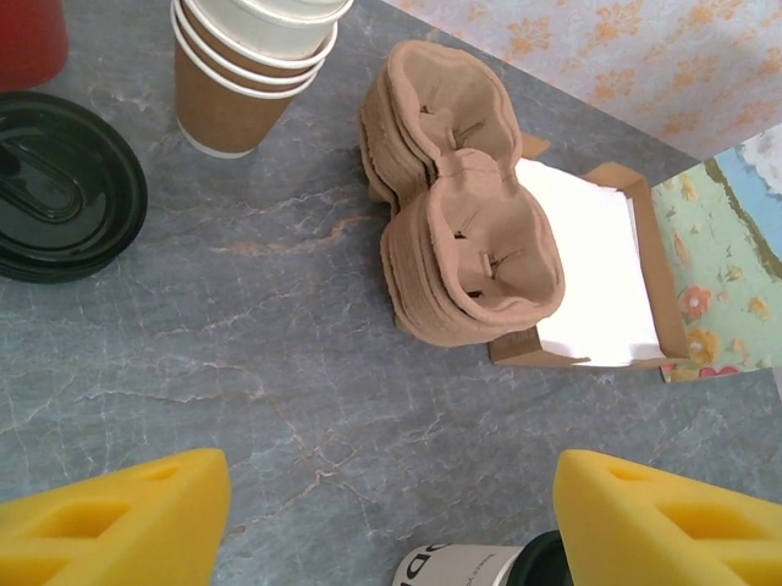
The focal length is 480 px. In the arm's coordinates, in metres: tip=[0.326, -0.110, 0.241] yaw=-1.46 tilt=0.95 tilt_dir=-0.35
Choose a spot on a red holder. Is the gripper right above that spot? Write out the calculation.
Red holder: at (33, 36)
Where the gripper would land: (191, 476)
Error right in the picture: about -0.124 m
Error up in the picture: about 0.237 m
Picture right, in the arm's axes = (cos(yaw), sin(yaw)) = (cos(-1.46), sin(-1.46)) = (0.111, -0.994)
Picture up, in the arm's axes = (-sin(yaw), cos(yaw)) = (0.994, 0.111)
Move = error right * picture right + error up * picture up = -0.124 * (0.111, -0.994) + 0.237 * (0.994, 0.111) = (0.222, 0.150) m
New position = tip + move = (0.326, -0.110) + (0.222, 0.150) = (0.548, 0.040) m
Distance to move = sqrt(0.222^2 + 0.150^2) = 0.268 m
Lined up (within 0.02 m)? 0.268 >= 0.02, so no
